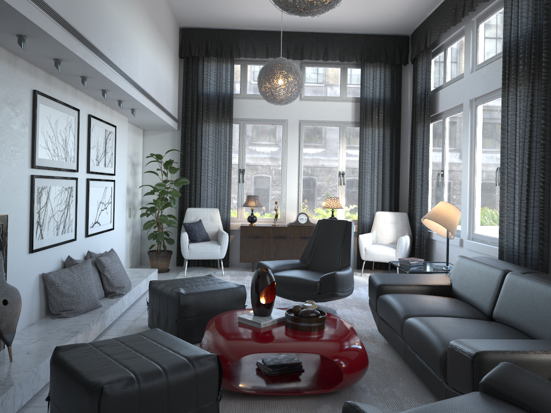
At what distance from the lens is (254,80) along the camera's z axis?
6.75m

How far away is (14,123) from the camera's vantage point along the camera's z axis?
2.94 metres

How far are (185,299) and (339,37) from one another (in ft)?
15.2

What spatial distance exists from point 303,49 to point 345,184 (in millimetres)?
1971

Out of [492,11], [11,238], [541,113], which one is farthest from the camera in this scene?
[492,11]

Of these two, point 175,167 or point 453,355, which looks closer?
point 453,355

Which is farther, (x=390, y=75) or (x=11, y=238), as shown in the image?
(x=390, y=75)

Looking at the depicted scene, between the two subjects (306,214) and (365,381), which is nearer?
(365,381)

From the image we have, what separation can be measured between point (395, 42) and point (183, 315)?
5.01 m

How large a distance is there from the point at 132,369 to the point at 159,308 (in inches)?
64.4

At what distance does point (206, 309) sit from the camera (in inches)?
132

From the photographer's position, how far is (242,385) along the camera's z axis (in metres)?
2.60

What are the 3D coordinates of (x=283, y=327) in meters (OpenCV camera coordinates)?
(0.04, 0.80, 2.72)

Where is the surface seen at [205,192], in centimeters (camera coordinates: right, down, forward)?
(-97, 7, 659)

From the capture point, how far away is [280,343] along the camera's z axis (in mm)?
2496

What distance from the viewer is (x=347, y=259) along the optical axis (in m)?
4.31

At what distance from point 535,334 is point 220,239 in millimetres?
4069

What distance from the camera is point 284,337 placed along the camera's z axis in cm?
256

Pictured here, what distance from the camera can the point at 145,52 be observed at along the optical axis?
4.65 m

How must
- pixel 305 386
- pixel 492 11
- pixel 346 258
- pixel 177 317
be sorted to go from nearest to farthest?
pixel 305 386 < pixel 177 317 < pixel 346 258 < pixel 492 11

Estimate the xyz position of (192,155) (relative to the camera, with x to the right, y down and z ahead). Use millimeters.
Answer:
(-1148, -446, 6585)

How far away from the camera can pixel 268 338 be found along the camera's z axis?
2552 mm

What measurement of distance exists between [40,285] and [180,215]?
10.7 feet
